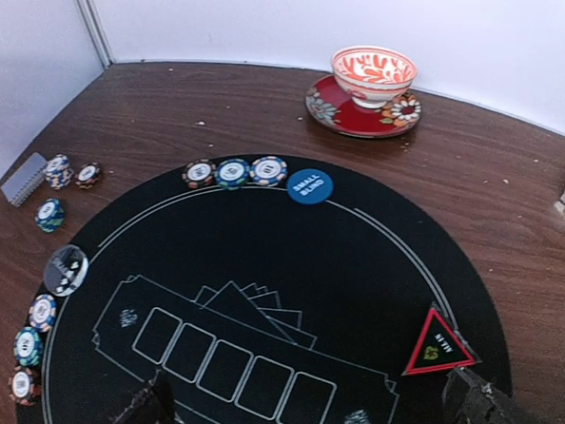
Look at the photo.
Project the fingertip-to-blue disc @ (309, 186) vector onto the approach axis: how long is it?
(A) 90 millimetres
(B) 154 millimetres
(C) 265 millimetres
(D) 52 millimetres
(C) 265 millimetres

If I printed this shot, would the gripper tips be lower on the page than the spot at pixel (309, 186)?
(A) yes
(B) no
(A) yes

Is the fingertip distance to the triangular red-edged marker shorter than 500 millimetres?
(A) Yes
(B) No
(A) Yes

